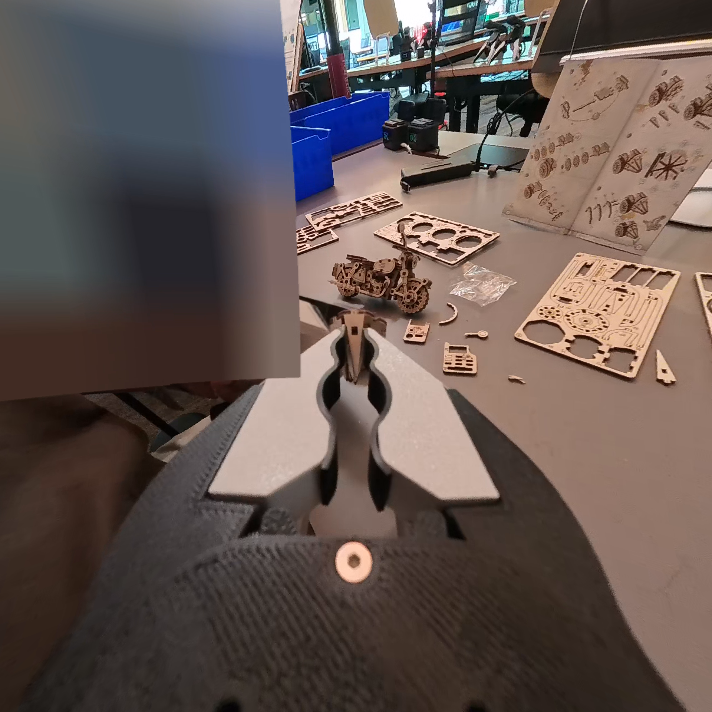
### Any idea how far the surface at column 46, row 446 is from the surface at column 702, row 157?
613 millimeters

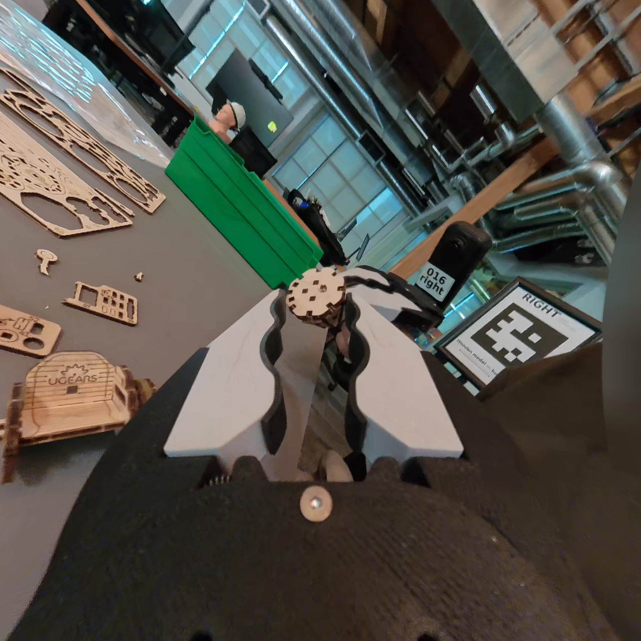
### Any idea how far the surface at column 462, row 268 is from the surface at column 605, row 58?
3525 millimeters

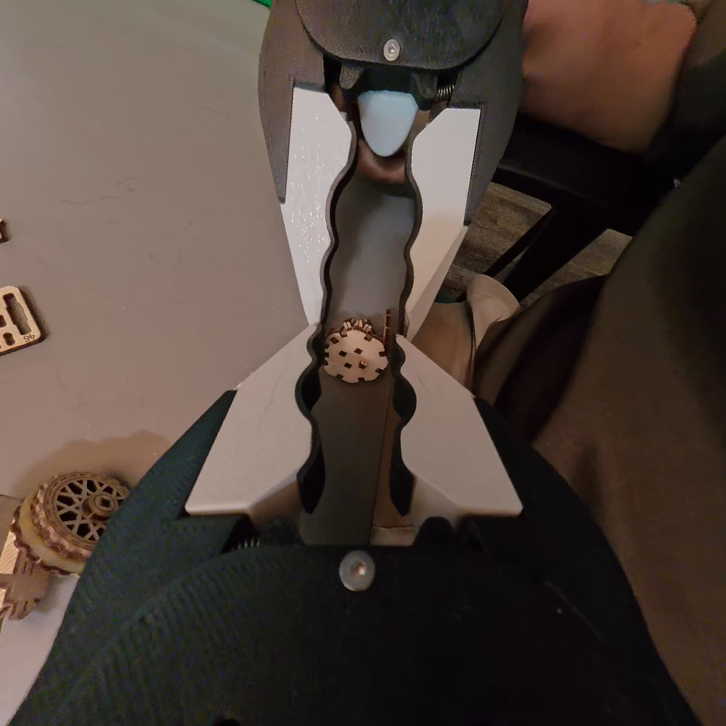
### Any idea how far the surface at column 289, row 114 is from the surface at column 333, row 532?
175 millimeters

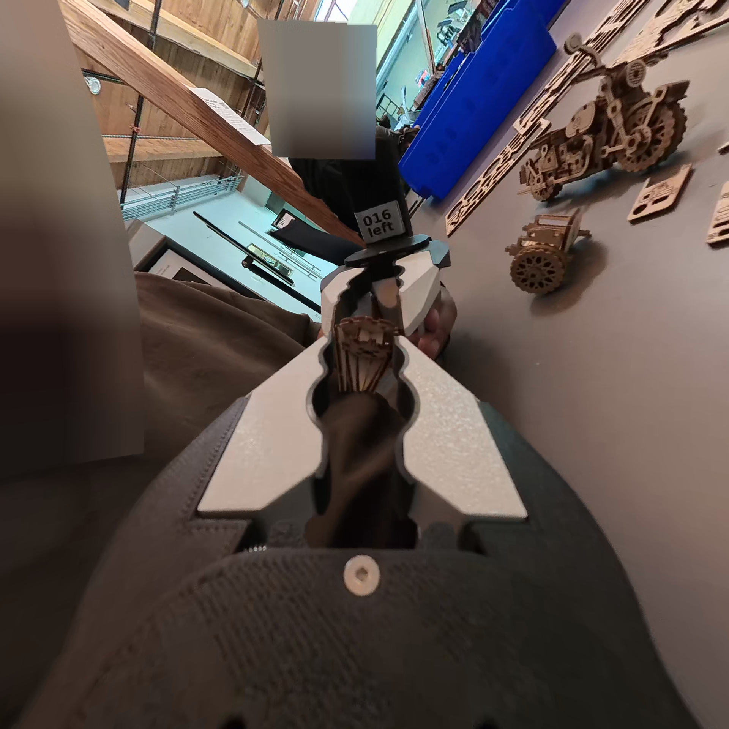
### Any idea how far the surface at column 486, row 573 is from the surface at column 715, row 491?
105 millimeters

